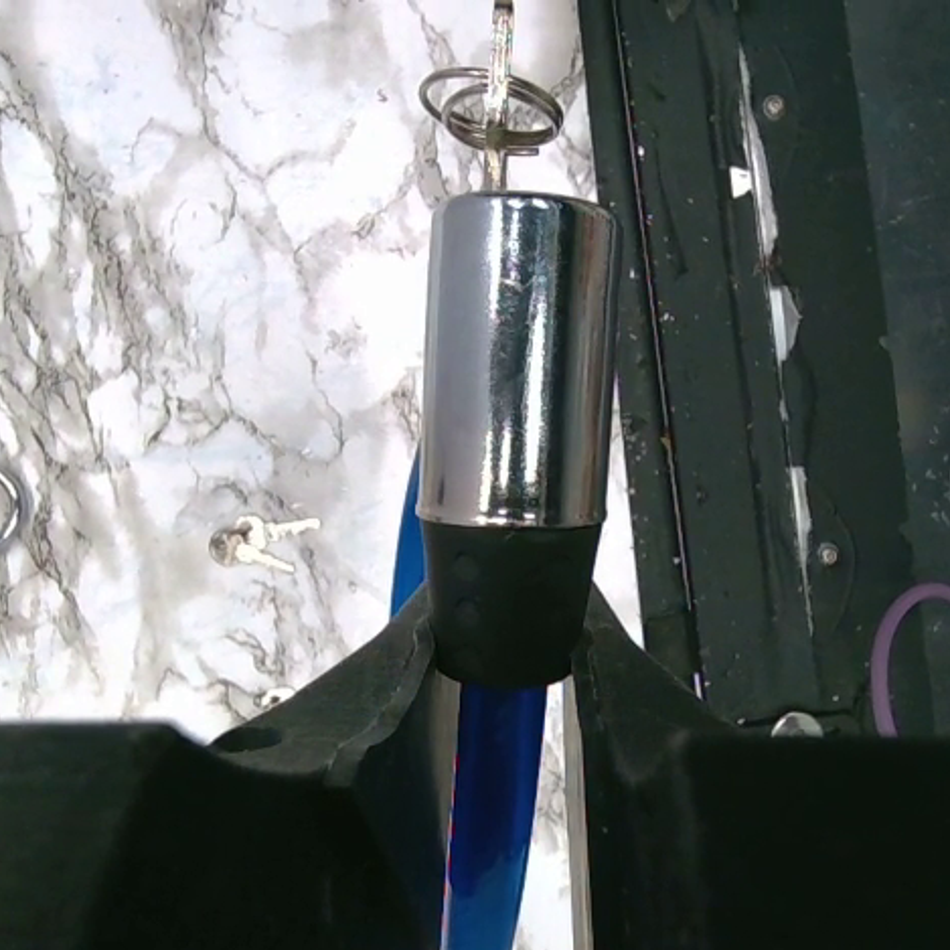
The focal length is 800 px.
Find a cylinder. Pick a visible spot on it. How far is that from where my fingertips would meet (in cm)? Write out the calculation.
Where the fingertips would meet: at (516, 596), depth ≈ 14.9 cm
Cylinder: at (519, 264), depth ≈ 9.2 cm
Forward = object depth − fingertip depth = 9.2 − 14.9 = -5.7 cm
Right of the fingertips ≈ 0.3 cm
Down from the fingertips ≈ -4.6 cm
Distance = √(forward² + right² + down²) = √((-5.7)² + 0.3² + (-4.6)²) = 7.3 cm
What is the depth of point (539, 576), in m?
0.10
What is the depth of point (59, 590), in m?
0.41
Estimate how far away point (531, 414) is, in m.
0.10
